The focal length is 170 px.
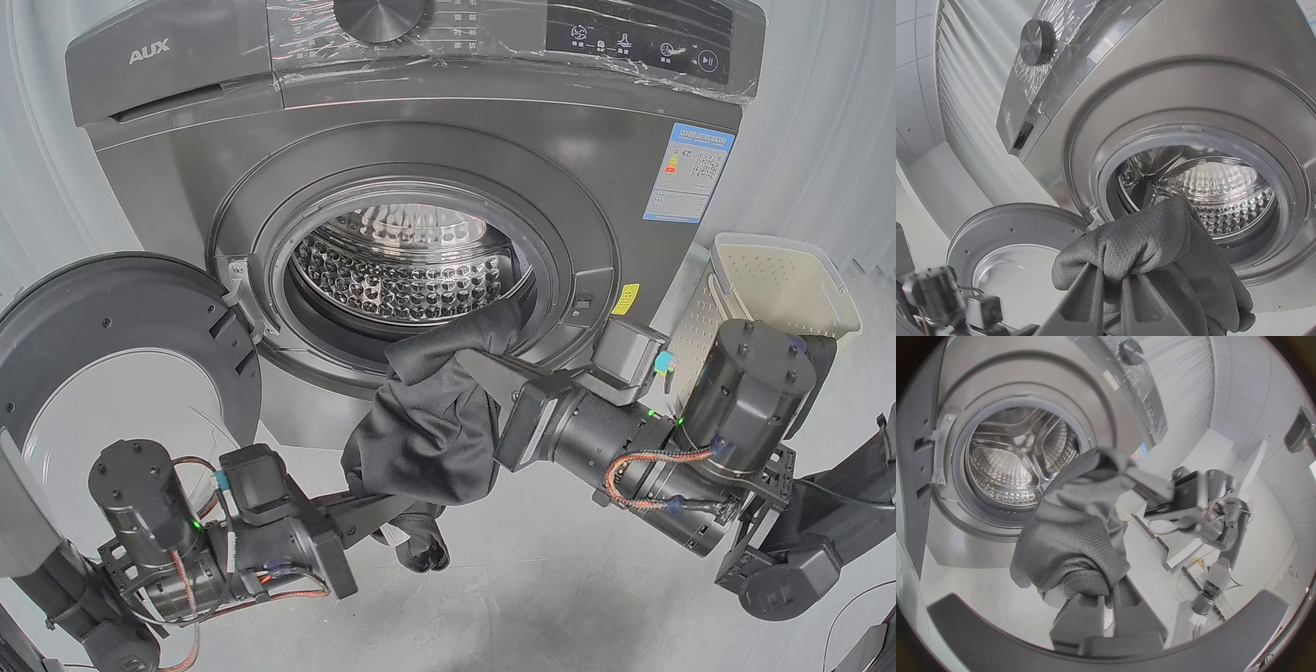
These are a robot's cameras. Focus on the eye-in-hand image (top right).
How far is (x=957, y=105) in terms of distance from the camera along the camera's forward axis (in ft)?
5.622

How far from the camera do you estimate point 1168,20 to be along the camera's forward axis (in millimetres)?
112

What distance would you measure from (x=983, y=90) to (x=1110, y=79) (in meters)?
1.590

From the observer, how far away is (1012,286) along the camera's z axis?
31.5cm

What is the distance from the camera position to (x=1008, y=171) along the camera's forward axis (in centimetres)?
183.5

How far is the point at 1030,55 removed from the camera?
18.2 cm

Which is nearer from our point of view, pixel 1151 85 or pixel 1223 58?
pixel 1223 58

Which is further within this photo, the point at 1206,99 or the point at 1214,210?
the point at 1214,210

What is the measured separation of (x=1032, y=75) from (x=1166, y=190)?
570mm

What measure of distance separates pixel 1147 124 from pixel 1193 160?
0.375 m

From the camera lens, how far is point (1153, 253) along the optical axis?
2.60 inches

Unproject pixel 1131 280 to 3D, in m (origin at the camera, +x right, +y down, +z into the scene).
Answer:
(0.011, 0.050, 0.067)

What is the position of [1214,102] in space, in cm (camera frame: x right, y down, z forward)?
(10.5, -6.4, 14.2)

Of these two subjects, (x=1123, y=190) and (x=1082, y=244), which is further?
(x=1123, y=190)

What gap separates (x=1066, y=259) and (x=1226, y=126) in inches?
7.20

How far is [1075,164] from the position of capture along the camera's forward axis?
317mm

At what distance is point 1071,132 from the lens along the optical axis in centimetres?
26.0

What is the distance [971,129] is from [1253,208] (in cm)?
271.3

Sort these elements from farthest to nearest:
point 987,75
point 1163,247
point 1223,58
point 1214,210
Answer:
point 987,75 > point 1214,210 > point 1223,58 > point 1163,247

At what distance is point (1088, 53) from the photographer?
0.537ft

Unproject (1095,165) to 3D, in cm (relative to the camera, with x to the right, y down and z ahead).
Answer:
(-1.7, -0.4, 28.7)

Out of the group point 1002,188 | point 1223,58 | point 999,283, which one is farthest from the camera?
point 1002,188

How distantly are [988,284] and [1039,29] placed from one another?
19.60 inches
